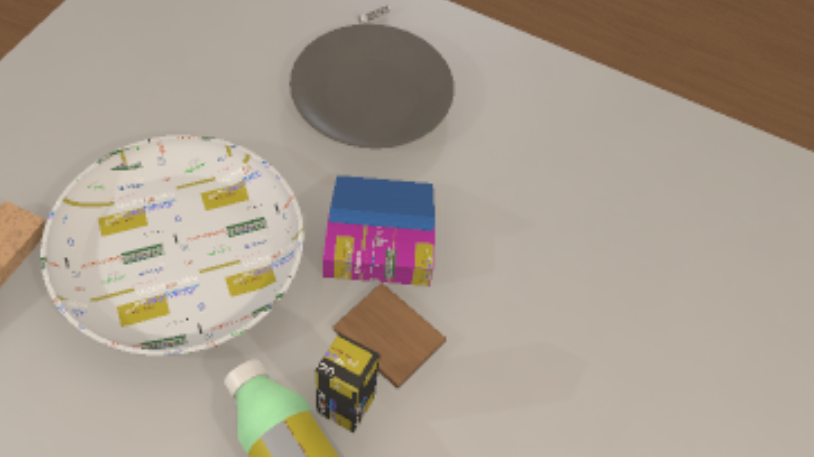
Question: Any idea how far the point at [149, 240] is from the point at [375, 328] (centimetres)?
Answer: 20.5

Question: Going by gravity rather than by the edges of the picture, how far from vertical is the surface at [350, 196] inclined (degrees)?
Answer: 58

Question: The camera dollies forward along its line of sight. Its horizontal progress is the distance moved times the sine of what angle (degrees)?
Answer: 33

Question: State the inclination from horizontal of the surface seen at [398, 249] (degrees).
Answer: 0

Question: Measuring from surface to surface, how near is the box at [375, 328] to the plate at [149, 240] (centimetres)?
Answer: 4.5

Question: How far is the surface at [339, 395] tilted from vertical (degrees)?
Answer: 1

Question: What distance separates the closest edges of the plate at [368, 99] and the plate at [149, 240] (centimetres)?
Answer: 6.0

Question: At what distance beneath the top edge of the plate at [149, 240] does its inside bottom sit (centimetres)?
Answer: 2.3

